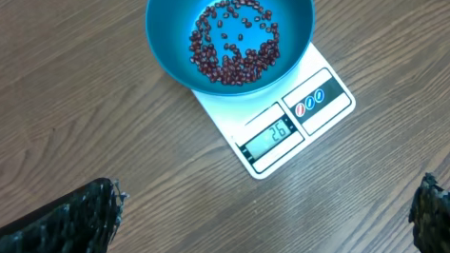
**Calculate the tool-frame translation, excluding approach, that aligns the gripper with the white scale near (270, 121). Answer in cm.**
right by 0.2, then down by 12.2

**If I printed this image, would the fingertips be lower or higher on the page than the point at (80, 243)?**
higher

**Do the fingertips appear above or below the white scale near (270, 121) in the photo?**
below

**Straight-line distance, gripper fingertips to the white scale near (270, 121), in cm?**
26.5

